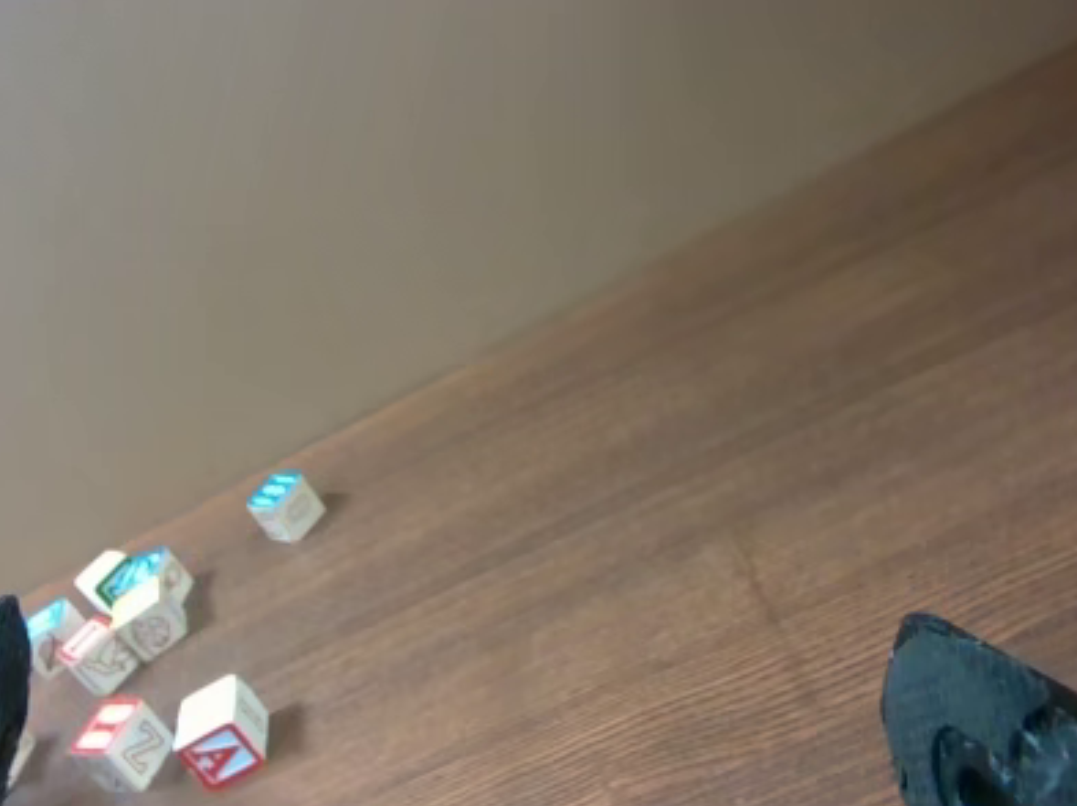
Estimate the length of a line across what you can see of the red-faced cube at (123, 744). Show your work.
Physical size: about 4.0 cm
Edge pixels: (91, 719), (155, 769)
Size in pixels = sqrt((155 - 91)^2 + (769 - 719)^2) = 81 px
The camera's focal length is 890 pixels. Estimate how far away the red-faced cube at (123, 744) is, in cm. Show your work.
Depth = focal length * physical size / size in pixels = 890 * 4.0 / 81 = 44.0 cm
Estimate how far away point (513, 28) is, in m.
0.563
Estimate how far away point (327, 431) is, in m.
0.658
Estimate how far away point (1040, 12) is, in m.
0.590
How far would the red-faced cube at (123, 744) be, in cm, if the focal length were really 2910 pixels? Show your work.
Depth = focal length * physical size / size in pixels = 2910 * 4.0 / 81 = 143.7 cm
